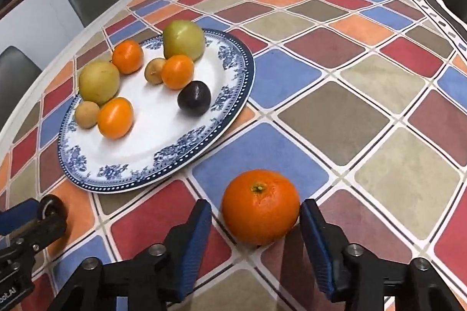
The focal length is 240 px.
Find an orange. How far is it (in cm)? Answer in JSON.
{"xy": [261, 203], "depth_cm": 10.8}
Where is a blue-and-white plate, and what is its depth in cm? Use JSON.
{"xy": [165, 139], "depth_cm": 17.5}
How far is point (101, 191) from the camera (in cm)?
14.1
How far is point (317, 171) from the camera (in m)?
0.149
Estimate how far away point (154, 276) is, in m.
0.062
